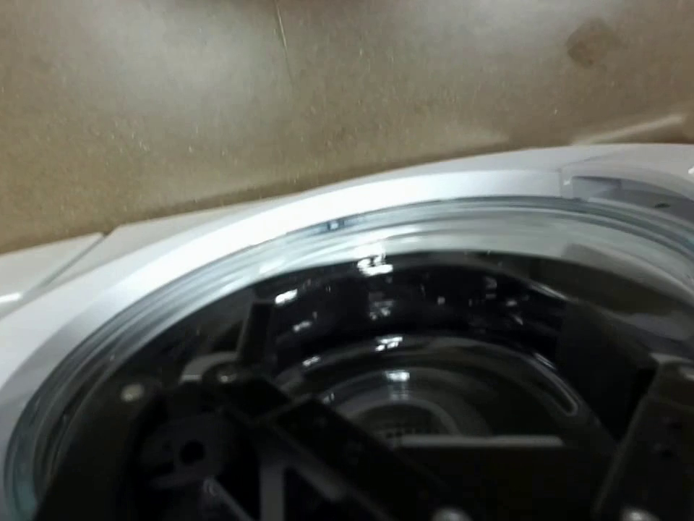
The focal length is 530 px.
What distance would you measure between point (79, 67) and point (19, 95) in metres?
0.101

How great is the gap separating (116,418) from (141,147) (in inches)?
30.79

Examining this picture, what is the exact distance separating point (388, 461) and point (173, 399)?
5.3 centimetres

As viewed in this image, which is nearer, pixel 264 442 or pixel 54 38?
pixel 264 442

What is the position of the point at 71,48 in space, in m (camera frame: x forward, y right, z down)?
(0.745, -0.397, -0.305)

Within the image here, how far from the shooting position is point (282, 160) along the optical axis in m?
0.827

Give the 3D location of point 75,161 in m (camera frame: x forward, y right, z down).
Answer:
(0.798, -0.420, -0.154)

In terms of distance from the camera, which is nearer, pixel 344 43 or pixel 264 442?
pixel 264 442

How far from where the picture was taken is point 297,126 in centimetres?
80.9

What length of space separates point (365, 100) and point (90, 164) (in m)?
0.435

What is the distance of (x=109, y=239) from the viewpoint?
78.0 centimetres

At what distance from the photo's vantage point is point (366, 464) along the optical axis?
0.082 meters

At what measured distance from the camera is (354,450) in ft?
0.282

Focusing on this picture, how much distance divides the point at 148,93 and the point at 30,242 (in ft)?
1.033

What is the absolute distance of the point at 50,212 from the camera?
821 mm

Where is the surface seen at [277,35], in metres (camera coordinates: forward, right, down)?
(0.764, -0.100, -0.325)

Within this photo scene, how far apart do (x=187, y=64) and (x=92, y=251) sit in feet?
1.003

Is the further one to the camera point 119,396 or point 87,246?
point 87,246

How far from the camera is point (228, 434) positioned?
0.363 feet

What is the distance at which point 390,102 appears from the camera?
2.630 feet

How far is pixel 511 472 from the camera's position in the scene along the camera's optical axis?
91 mm
